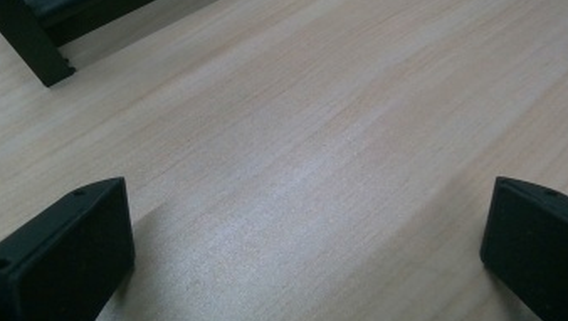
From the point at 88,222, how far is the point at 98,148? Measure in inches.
3.4 in or so.
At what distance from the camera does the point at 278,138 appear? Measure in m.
Approximately 0.153 m.
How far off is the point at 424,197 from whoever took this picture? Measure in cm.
Close to 14.0 cm.
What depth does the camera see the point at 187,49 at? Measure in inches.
7.0 in from the camera.
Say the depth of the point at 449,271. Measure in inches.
The point at 449,271 sits about 5.0 in away.
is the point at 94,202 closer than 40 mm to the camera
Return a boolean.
false
